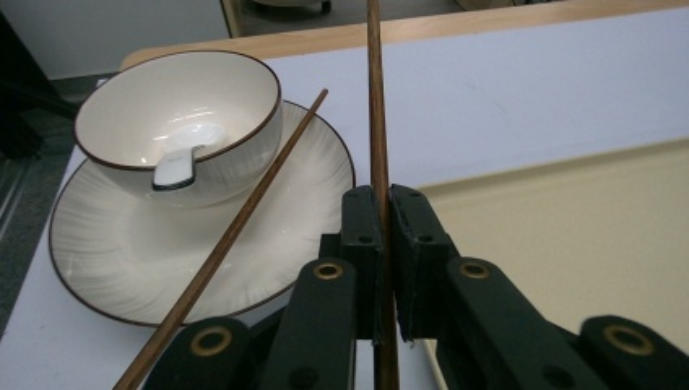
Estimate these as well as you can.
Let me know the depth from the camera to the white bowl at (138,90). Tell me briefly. Roughly 23.0 cm from the viewpoint.
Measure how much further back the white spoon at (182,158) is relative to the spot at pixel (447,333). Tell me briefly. by 8.5 cm
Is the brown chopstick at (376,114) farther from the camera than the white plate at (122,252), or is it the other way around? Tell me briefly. My answer is the white plate.
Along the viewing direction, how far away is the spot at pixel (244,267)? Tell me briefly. The depth is 21.2 cm.
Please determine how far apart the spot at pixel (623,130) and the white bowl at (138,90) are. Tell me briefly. My estimate is 37.7 cm.
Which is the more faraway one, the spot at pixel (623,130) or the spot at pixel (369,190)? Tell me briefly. The spot at pixel (623,130) is the farther one.
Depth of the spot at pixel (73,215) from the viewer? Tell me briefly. Approximately 21.5 cm.
